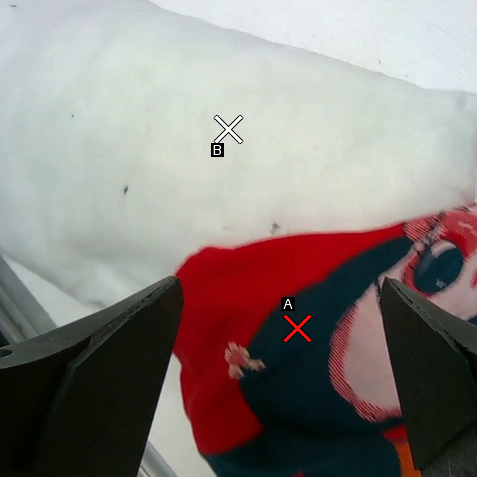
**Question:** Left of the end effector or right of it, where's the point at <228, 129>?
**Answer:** Left

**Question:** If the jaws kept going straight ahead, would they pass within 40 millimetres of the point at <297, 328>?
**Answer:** No

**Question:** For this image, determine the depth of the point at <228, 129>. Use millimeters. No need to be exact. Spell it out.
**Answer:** Two hundred seventy millimetres

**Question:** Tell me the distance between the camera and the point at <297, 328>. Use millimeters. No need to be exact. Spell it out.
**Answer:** Two hundred thirty-eight millimetres

